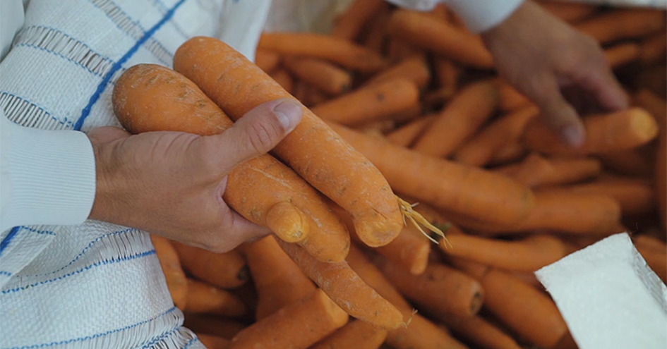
Is the sleeve cuff @ <49, 177> more than 20 cm in width? (yes/no) Answer: no
Guess the length of the orange carrot @ <248, 178>. In centimetres, please. Answer: roughly 22.7 cm
